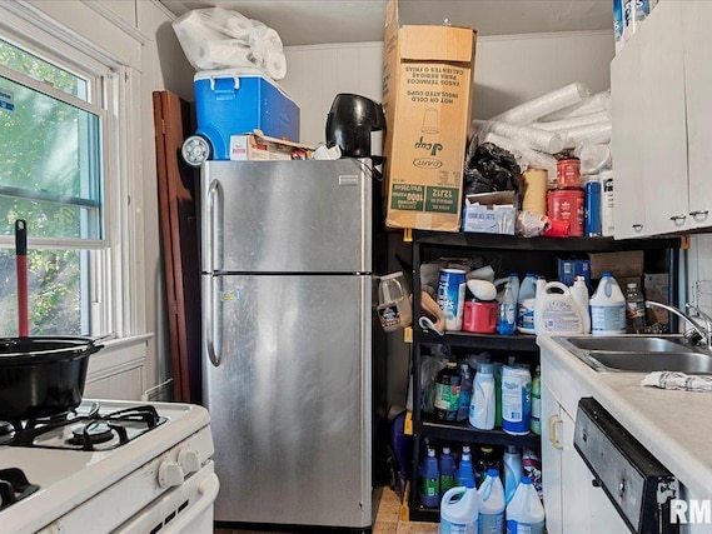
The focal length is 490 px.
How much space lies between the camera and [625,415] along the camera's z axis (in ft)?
3.44

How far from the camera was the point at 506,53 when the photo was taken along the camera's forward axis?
268 centimetres

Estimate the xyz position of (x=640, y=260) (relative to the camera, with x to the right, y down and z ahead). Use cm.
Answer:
(128, -3, 217)

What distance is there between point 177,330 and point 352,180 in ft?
3.76

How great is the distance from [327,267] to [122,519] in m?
1.33

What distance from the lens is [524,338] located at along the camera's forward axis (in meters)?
2.10

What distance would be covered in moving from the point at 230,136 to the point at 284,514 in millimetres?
1689

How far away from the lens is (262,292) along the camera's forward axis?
211 cm

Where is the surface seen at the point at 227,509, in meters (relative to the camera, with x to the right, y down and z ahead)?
(-0.56, 1.05, 2.13)

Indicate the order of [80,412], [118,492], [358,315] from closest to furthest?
[118,492]
[80,412]
[358,315]

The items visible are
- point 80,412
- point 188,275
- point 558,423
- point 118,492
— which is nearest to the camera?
point 118,492

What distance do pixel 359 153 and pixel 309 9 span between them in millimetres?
870

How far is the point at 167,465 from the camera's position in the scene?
0.97 metres

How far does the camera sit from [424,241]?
222 centimetres

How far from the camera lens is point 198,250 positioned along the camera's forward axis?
2610 millimetres

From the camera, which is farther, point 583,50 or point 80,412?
point 583,50

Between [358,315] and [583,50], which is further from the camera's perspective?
[583,50]

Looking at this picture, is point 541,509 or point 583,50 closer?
point 541,509

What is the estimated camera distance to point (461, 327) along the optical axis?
87.4 inches

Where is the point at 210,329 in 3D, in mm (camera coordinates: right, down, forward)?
(-625, 270, 2127)

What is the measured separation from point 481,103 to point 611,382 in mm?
1888

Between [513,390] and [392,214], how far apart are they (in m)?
0.94

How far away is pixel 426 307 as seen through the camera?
2.22m
